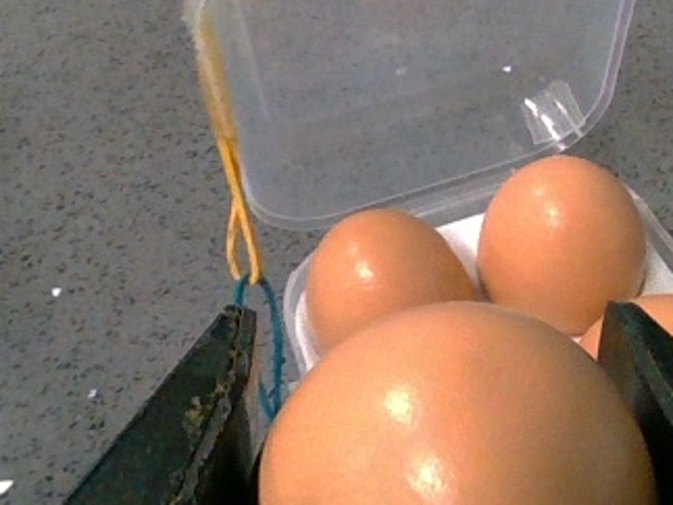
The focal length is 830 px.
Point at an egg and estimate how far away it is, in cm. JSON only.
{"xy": [455, 470], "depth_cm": 6.9}
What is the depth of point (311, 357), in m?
0.206
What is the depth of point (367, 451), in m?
0.072
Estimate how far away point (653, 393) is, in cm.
8.1
